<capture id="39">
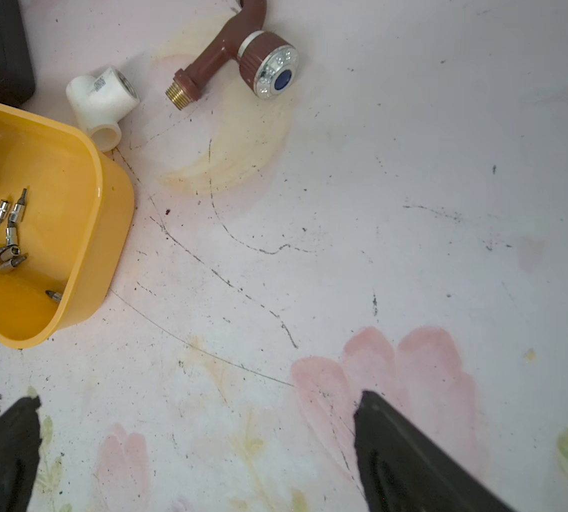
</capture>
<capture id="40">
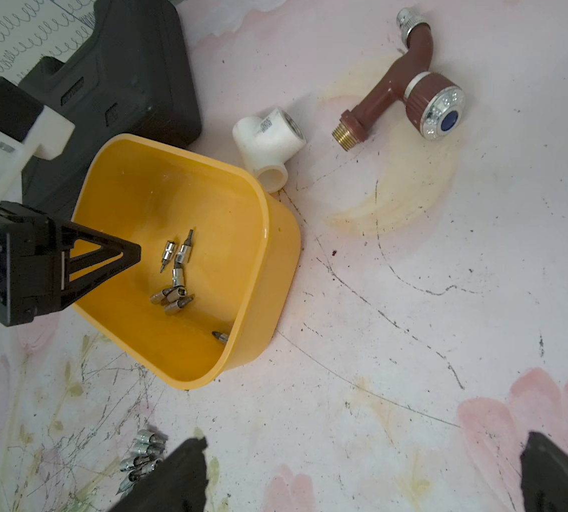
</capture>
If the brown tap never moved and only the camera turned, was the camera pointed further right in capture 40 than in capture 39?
no

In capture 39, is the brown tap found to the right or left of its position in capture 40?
left

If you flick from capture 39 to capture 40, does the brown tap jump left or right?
right

